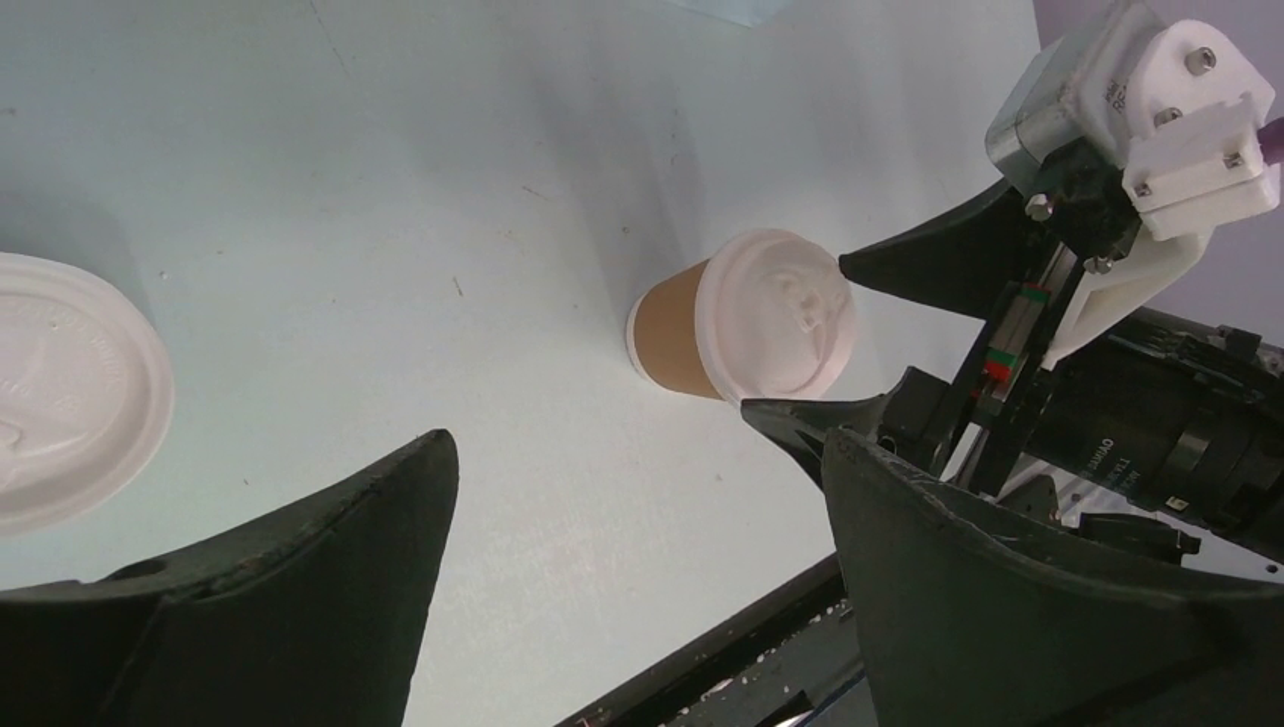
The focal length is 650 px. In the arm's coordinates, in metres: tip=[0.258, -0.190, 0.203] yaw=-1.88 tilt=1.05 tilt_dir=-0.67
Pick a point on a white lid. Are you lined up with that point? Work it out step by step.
White lid: at (87, 377)
Going straight down, the gripper lands at: (429, 426)
Offset right in the picture ≈ -0.125 m
Offset up in the picture ≈ 0.020 m
Picture right, in the arm's axes = (cos(yaw), sin(yaw)) = (cos(-1.88), sin(-1.88)) = (-0.304, -0.953)
Picture up, in the arm's axes = (-sin(yaw), cos(yaw)) = (0.953, -0.304)
Move = offset right × picture right + offset up × picture up = -0.125 × (-0.304, -0.953) + 0.020 × (0.953, -0.304) = (0.057, 0.113) m
New position = tip + move = (0.258, -0.190) + (0.057, 0.113) = (0.315, -0.077) m
Distance to move = √(0.057² + 0.113²) = 0.127 m
Lined up (within 0.02 m)? 0.127 ≥ 0.02, so no
